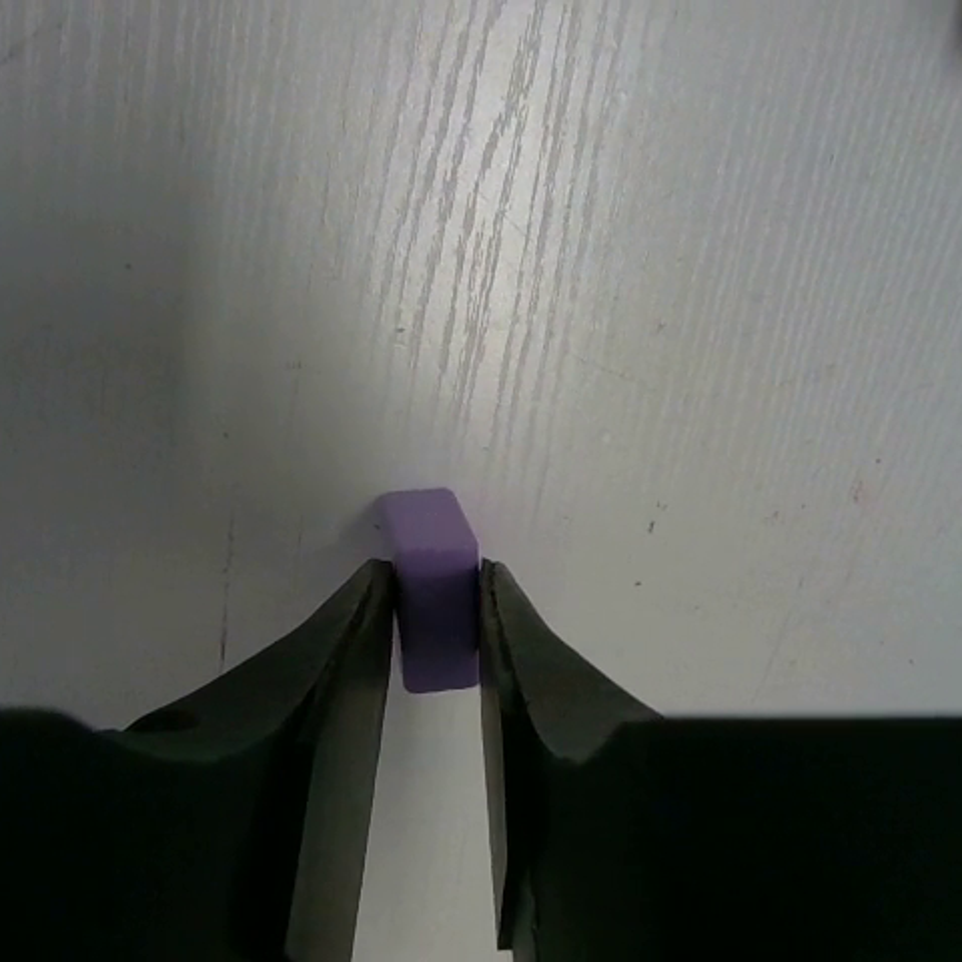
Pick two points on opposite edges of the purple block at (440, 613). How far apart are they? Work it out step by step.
True span: about 3.9 cm
Edge pixels: (423, 492), (451, 688)
Span in the image = sqrt((451 - 423)^2 + (688 - 492)^2) = 198 px
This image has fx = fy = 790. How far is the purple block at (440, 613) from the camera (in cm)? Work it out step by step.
Depth = focal length * true span / span in the image = 790 * 3.9 / 198 = 15.6 cm
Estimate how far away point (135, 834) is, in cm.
4.7
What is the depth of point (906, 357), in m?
0.177
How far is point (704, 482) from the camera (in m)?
0.177
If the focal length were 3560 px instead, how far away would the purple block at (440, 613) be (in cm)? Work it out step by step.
Depth = focal length * true span / span in the image = 3560 * 3.9 / 198 = 70.1 cm
